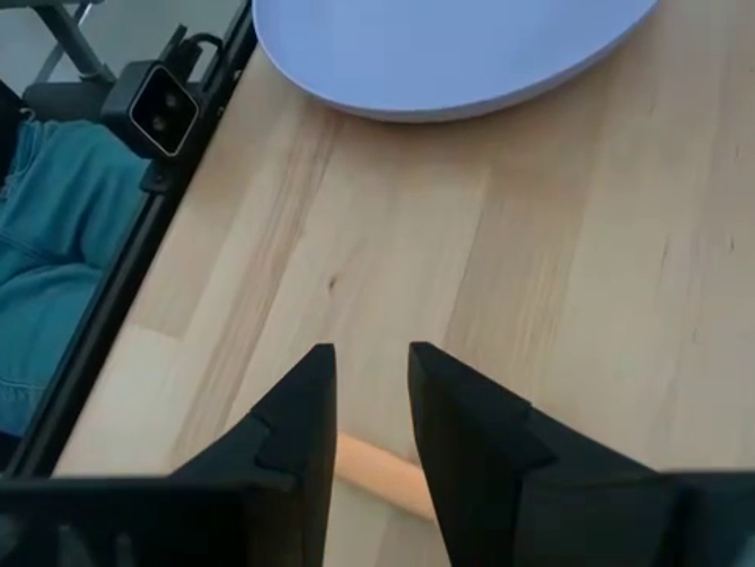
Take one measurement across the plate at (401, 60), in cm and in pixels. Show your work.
Real size ≈ 17.8 cm
Edges: (272, 60), (596, 60)
Apparent size = 596 - 272 = 324 px
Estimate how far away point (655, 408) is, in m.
0.205
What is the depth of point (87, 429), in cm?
29.0
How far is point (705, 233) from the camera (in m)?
0.224
